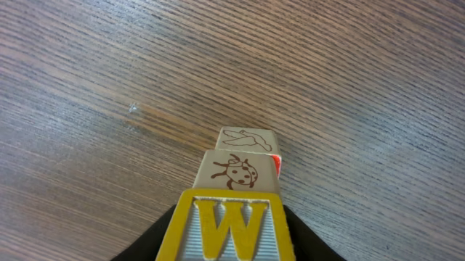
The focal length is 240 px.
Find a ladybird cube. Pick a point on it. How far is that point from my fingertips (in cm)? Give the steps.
Where the fingertips would meet: pixel (229, 216), depth ≈ 9.5 cm
Ladybird cube: pixel (235, 170), depth ≈ 8.7 cm
Ahead = object depth - fingertip depth = 8.7 - 9.5 = -0.8 cm
Right of the fingertips ≈ 0.2 cm
Down from the fingertips ≈ -2.0 cm
Total distance = sqrt(ahead^2 + right^2 + down^2) = sqrt((-0.8)^2 + 0.2^2 + (-2.0)^2) = 2.2 cm
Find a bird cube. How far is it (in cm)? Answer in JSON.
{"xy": [244, 140], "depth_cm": 11.3}
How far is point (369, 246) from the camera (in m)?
0.155
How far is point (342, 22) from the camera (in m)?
0.108
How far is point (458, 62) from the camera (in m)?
0.111
